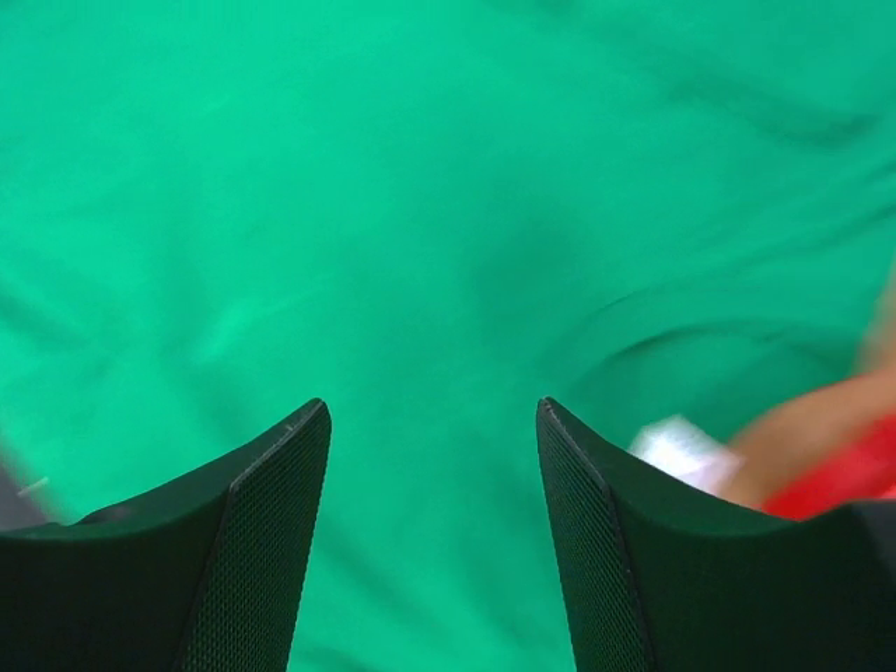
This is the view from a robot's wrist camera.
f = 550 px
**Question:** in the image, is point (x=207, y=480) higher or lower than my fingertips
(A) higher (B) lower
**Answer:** B

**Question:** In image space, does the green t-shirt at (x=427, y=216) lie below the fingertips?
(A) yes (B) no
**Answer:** B

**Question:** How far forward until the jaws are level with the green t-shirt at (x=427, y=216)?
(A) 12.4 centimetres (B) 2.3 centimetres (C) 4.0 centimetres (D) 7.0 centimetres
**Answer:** A

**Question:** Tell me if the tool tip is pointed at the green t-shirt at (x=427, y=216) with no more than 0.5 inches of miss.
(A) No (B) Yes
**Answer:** A

